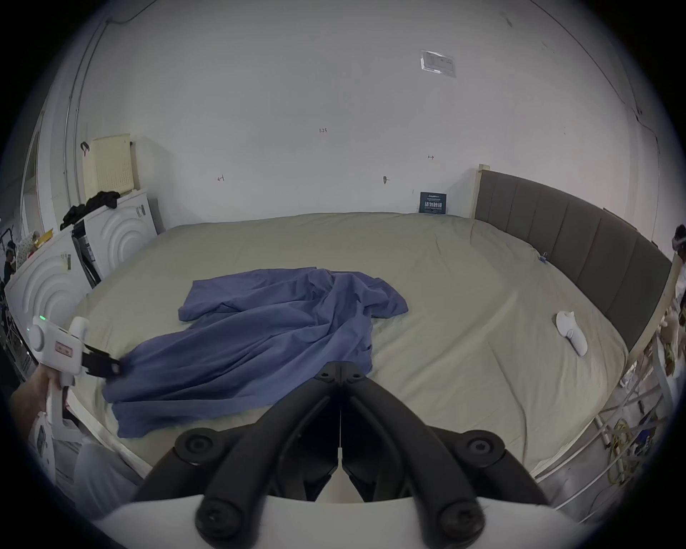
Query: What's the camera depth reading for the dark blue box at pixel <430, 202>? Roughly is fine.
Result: 1111mm.
